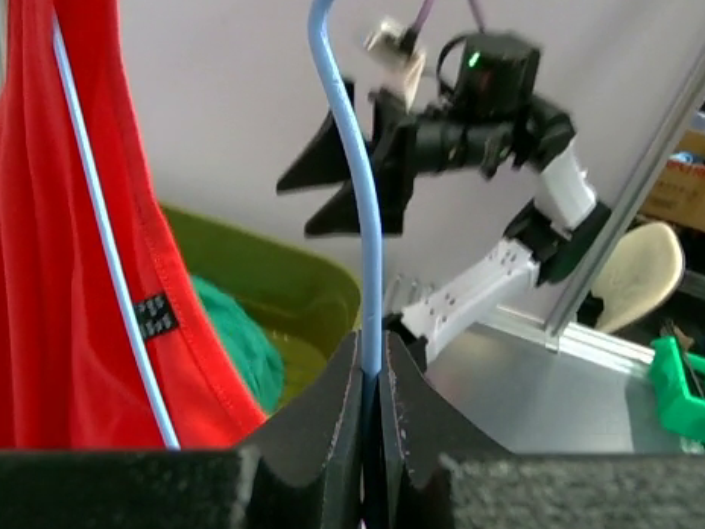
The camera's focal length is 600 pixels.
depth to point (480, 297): 73 centimeters
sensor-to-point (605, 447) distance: 84 centimeters
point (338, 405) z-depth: 9 centimeters
